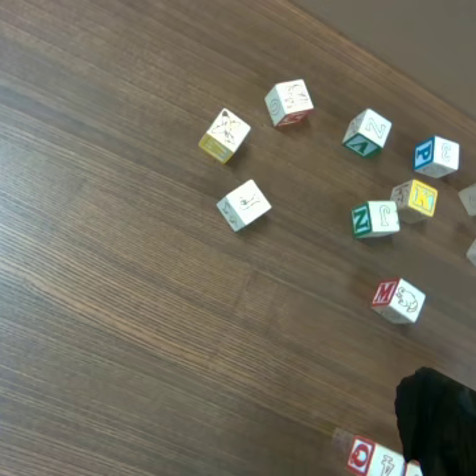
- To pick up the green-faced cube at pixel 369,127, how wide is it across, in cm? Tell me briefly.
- The width of the green-faced cube at pixel 369,127 is 3.6 cm.
